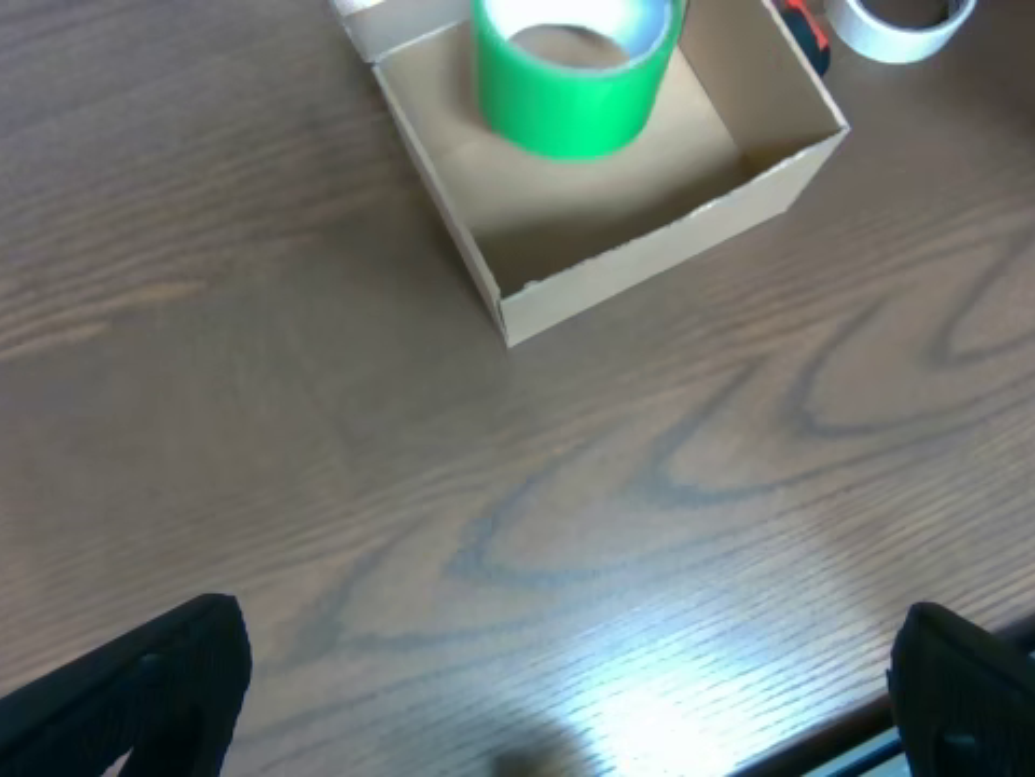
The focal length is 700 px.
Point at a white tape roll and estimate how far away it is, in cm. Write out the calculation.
Location: (893, 44)
Endpoints: (835, 32), (954, 32)
Size in pixels = 954 - 835 = 119 px
True size ≈ 7.0 cm
Distance = focal length * true size / size in pixels = 700 * 7.0 / 119 = 41.2 cm
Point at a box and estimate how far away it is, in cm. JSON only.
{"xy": [568, 227], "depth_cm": 42.8}
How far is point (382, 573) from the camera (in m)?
0.39
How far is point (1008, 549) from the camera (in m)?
0.40
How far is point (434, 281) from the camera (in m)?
0.42
